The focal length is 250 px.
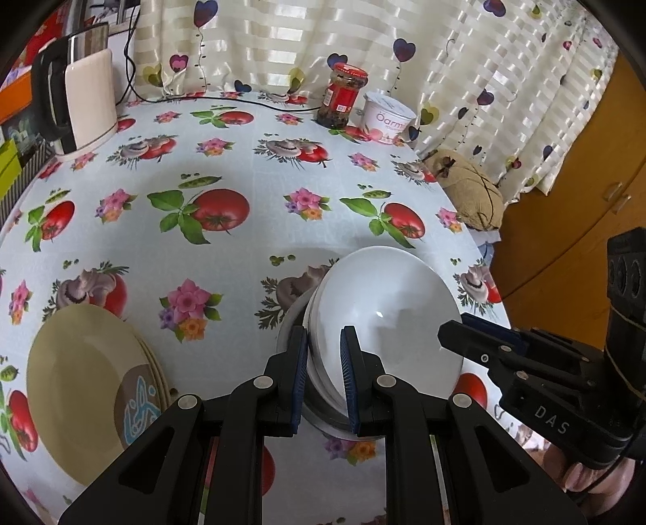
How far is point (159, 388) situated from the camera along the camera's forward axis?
130 millimetres

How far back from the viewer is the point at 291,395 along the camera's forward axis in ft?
0.243

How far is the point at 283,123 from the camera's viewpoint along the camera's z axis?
404 millimetres

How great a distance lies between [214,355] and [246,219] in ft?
0.479

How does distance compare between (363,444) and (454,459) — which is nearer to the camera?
(454,459)

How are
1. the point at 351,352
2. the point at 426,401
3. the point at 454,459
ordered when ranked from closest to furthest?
the point at 454,459 < the point at 426,401 < the point at 351,352

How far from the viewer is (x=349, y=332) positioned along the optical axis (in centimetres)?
11.2

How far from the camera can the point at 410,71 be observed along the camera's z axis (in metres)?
0.413

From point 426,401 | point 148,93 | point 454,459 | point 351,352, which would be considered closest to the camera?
point 454,459

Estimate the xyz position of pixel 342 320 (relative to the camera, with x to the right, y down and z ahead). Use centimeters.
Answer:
(1.4, 3.2, 15.6)

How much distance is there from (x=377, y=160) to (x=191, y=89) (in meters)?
0.450

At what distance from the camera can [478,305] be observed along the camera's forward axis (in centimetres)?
29.2

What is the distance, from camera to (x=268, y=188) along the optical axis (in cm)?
29.2

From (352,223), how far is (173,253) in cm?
20.7

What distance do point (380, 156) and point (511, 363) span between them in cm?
42.7

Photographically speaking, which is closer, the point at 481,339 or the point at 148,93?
the point at 481,339

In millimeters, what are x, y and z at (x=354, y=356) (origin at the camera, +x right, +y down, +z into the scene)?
(13, 34, 93)

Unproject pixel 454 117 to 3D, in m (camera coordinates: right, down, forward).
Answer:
(0.364, -0.421, 0.512)

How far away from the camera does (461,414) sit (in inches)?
2.25

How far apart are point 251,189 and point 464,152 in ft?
2.600

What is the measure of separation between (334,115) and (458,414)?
0.493m

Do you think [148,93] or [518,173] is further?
[518,173]

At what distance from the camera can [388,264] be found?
0.167m
